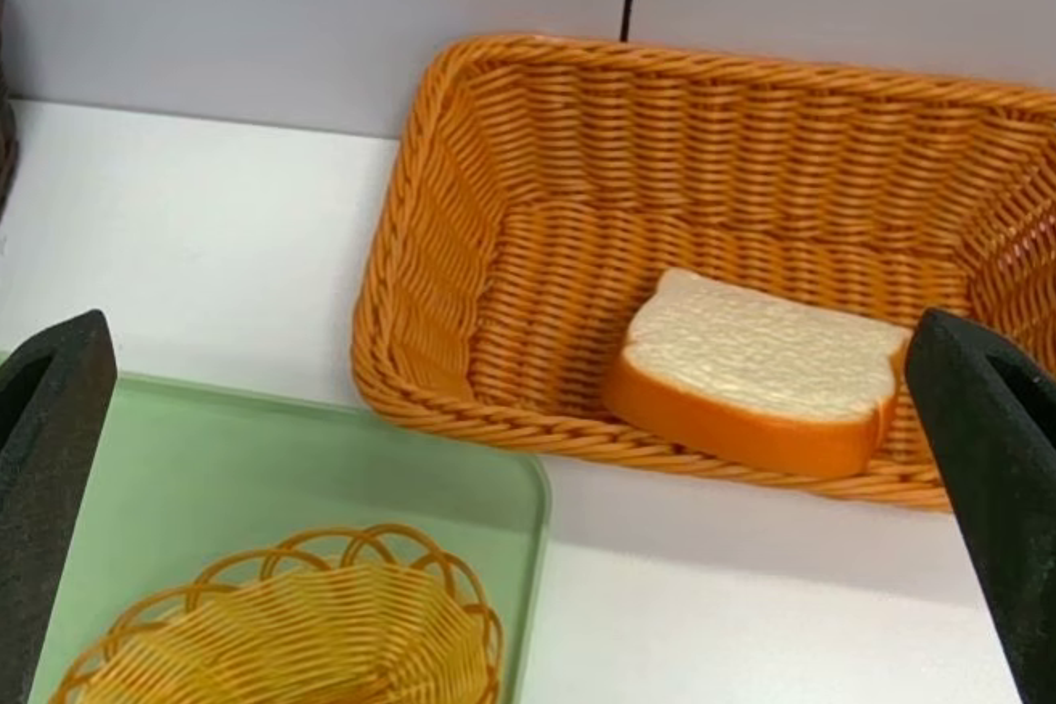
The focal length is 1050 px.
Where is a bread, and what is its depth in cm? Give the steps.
Position in the image: (762, 368)
Endpoints: (622, 344), (894, 414)
Size in the image = √((894 − 622)² + (414 − 344)²) = 281 px
Actual size ≈ 10.0 cm
Distance from the camera = focal length × actual size / size in the image = 1050 × 10.0 / 281 = 37.4 cm
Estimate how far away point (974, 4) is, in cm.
41.3
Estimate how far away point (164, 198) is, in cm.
56.6
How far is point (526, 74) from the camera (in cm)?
48.1
